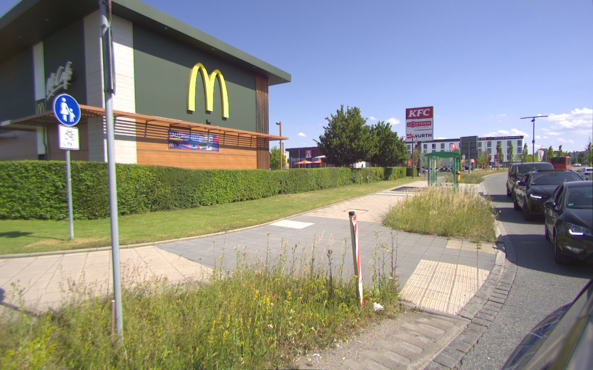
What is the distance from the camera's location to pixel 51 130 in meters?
17.6

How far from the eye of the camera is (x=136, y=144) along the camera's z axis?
1593 centimetres

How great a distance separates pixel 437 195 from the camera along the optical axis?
11.5 m

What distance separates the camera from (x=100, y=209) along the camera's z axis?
9354 millimetres

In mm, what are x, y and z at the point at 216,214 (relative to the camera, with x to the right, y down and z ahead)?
(-2589, 1067, 10384)

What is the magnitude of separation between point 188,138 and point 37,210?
10316mm

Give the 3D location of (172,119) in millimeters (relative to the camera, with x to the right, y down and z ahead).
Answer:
(-6477, -3226, 16600)

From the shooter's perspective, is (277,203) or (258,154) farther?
(258,154)

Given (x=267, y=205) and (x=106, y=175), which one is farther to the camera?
(x=267, y=205)

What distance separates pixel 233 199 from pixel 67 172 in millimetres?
6179

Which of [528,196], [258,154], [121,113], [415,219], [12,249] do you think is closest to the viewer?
[12,249]

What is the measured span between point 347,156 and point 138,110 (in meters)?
15.7

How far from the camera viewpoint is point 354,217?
391 inches

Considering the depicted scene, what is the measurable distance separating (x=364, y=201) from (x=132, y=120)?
12.3 meters

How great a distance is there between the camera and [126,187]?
32.2 ft

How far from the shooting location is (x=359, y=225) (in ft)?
28.7

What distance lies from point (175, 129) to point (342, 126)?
48.8 feet

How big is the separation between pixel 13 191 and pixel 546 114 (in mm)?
45867

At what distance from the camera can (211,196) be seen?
12.5 m

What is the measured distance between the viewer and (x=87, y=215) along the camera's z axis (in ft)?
30.3

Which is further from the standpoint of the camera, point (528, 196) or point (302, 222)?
point (528, 196)

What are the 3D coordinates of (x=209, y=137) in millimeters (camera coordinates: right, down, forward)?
(-5438, -2743, 20108)

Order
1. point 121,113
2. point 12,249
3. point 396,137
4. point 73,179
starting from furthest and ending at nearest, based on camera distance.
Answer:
point 396,137 → point 121,113 → point 73,179 → point 12,249
